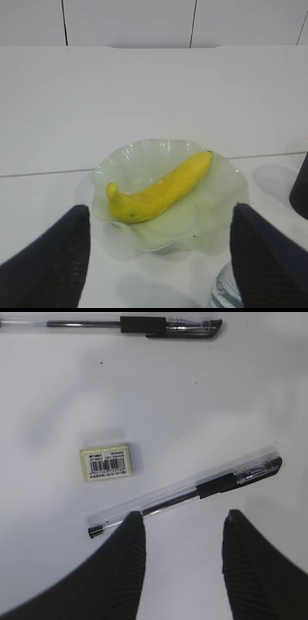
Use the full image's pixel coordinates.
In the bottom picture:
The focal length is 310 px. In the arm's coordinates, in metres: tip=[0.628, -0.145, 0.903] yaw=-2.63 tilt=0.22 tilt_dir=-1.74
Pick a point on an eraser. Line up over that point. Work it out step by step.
Eraser: at (106, 461)
Where the gripper would land: (158, 449)
Offset right in the picture ≈ -0.036 m
Offset up in the picture ≈ -0.004 m
Picture right, in the arm's axes = (cos(yaw), sin(yaw)) = (cos(-2.63), sin(-2.63)) = (-0.872, -0.490)
Picture up, in the arm's axes = (-sin(yaw), cos(yaw)) = (0.490, -0.872)
Move = offset right × picture right + offset up × picture up = -0.036 × (-0.872, -0.490) + (-0.004) × (0.490, -0.872) = (0.029, 0.021) m
New position = tip + move = (0.628, -0.145) + (0.029, 0.021) = (0.657, -0.124) m
Distance to move = √(0.029² + 0.021²) = 0.036 m
Already lined up (within 0.02 m)? 0.036 ≥ 0.02, so no
